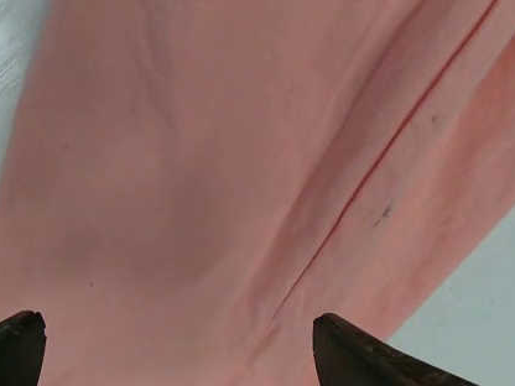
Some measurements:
Find the depth of the pink shirt seen at (259, 146). Tell me briefly. Answer: About 169 millimeters from the camera.
Relative to the TCP, is the pink shirt seen at (259, 146) off to the right? Answer: yes
